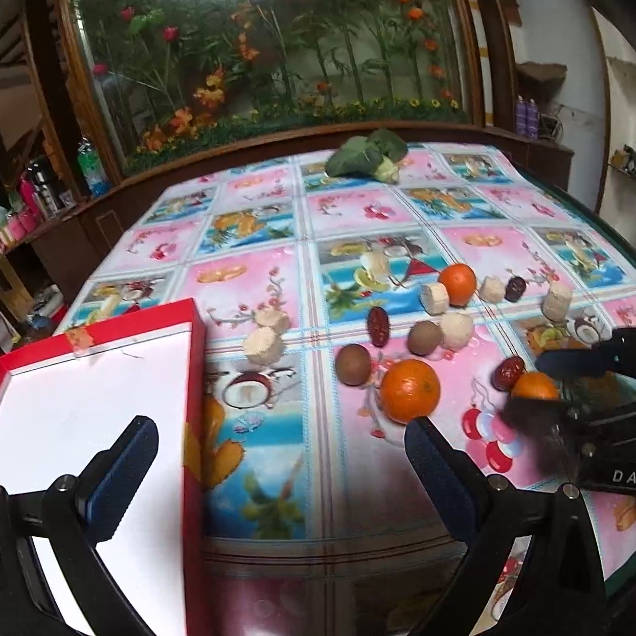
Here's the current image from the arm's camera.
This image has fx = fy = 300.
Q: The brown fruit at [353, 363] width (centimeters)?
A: 2.1
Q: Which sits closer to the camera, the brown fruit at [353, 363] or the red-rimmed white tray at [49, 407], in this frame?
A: brown fruit
